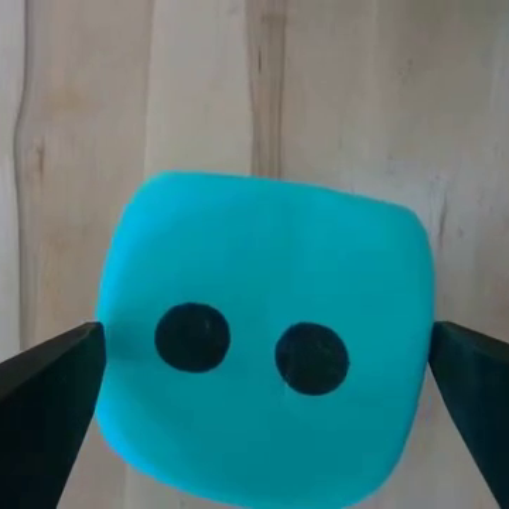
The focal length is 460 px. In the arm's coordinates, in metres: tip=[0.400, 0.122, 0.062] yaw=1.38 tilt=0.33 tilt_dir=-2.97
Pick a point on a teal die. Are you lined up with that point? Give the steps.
Teal die: pixel (267, 290)
Going straight down, the gripper lands at: (271, 338)
Error right in the image ≈ 0.000 m
Error up in the image ≈ 0.012 m
Image right, in the arm's axes = (cos(yaw), sin(yaw)) = (cos(1.38), sin(1.38)) = (0.190, 0.982)
Image up, in the arm's axes = (-sin(yaw), cos(yaw)) = (-0.982, 0.190)
Move = error right × image right + error up × image up = 0.000 × (0.190, 0.982) + 0.012 × (-0.982, 0.190) = (-0.012, 0.002) m
Target = tip + move = (0.400, 0.122) + (-0.012, 0.002) = (0.388, 0.124) m
Distance to move = √((-0.012)² + 0.002²) = 0.012 m
Lined up (within 0.02 m)? 0.012 < 0.02, so yes
